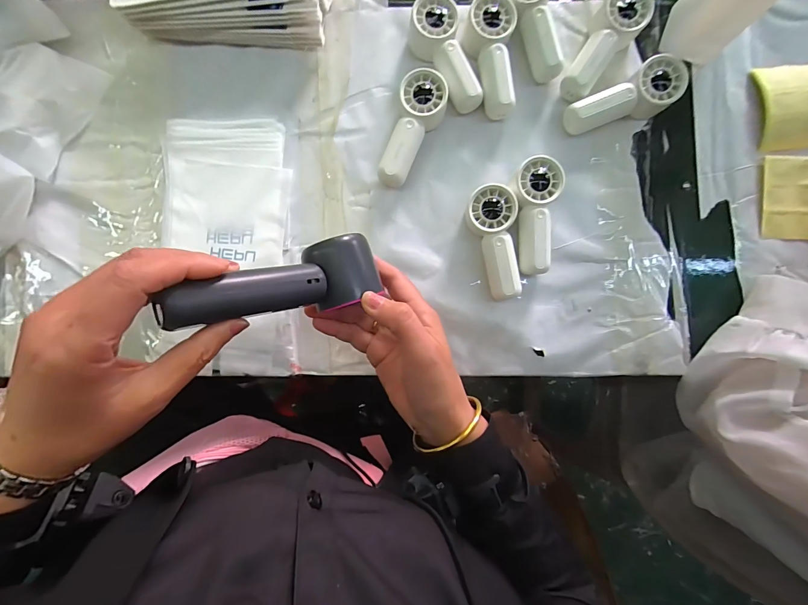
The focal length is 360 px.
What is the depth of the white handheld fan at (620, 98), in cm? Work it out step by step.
Edge pixels: (569, 135), (686, 66)
Physical size ≈ 13.5 cm
Size in pixels = √((686 − 569)² + (135 − 66)²) = 136 px
Distance = focal length × physical size ÷ size in pixels = 360 × 13.5 ÷ 136 = 35.7 cm
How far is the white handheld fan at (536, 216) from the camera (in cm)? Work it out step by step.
Edge pixels: (545, 155), (524, 274)
Physical size ≈ 12.2 cm
Size in pixels = √((545 − 524)² + (274 − 155)²) = 121 px
Distance = focal length × physical size ÷ size in pixels = 360 × 12.2 ÷ 121 = 36.3 cm
